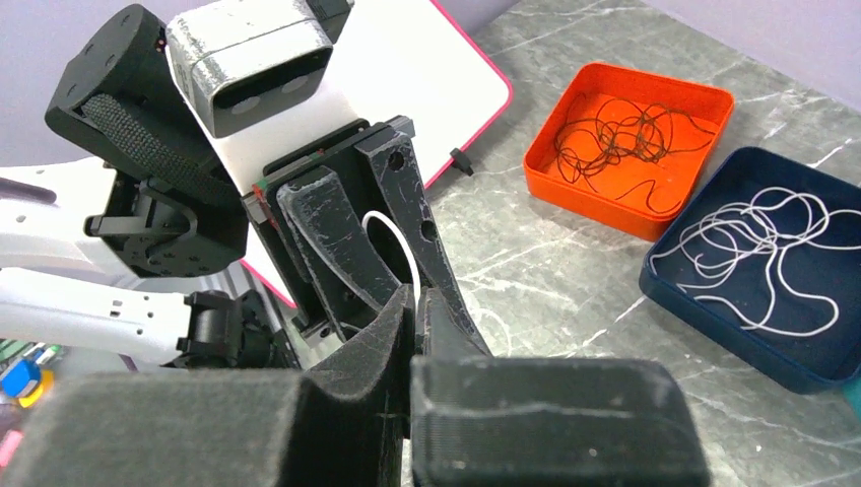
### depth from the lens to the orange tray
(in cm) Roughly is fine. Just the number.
58

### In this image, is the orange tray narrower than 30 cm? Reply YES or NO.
YES.

